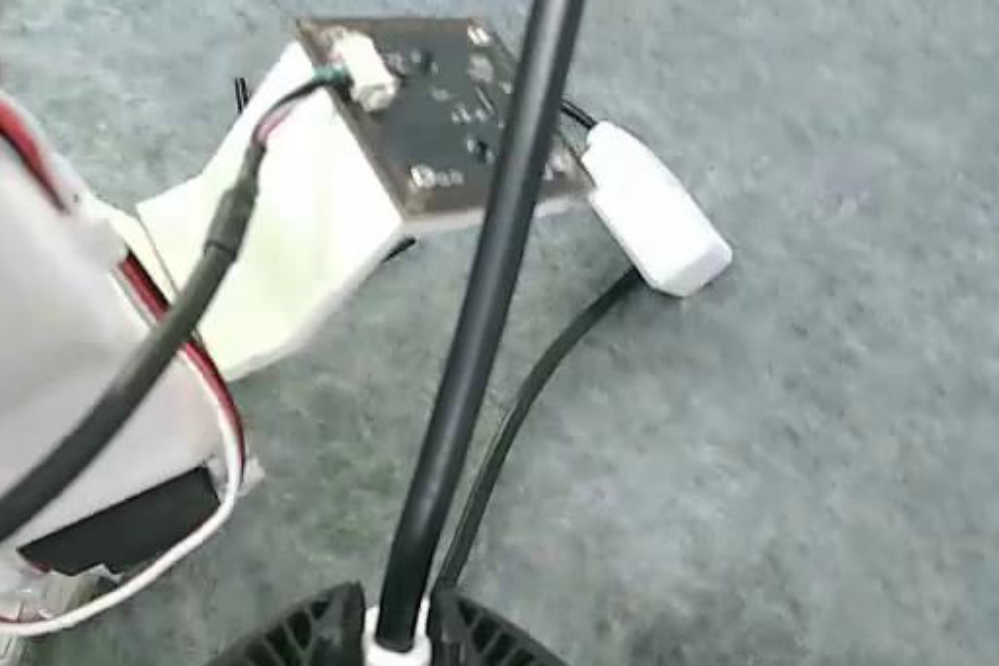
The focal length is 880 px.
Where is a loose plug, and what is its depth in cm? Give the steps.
Pixel: (655, 205)
Endpoints: (588, 134), (703, 284)
Size in the image = √((703 - 588)² + (284 - 134)²) = 189 px
Real size ≈ 6.2 cm
Depth = focal length · real size / size in the image = 880 · 6.2 / 189 = 28.9 cm
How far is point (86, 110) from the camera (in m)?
0.31
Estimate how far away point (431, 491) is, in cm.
12.2
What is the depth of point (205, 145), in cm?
30.9
